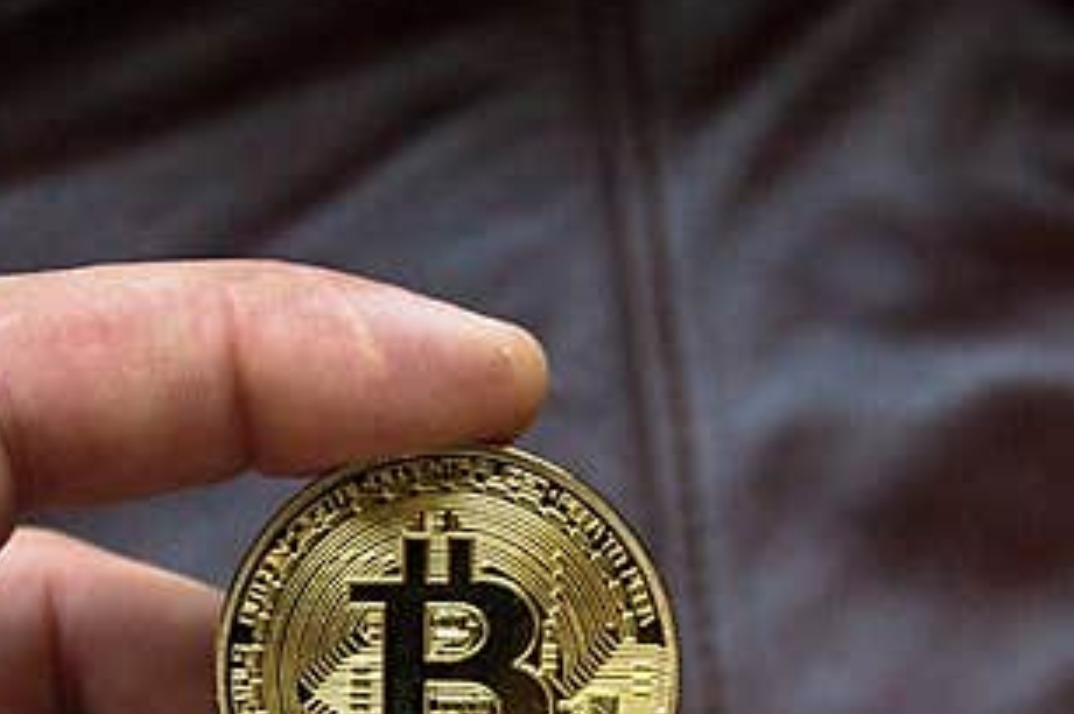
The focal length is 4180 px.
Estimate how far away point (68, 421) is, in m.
0.354
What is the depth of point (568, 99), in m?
0.422
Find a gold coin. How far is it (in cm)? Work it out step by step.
Position in the image: (449, 673)
Edges: (222, 701), (676, 645)
Apparent span = sqrt((676 - 222)^2 + (701 - 645)^2) = 457 px
Real span: about 3.9 cm
Distance from the camera = focal length * real span / apparent span = 4180 * 3.9 / 457 = 35.7 cm
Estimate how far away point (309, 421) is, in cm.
35.6
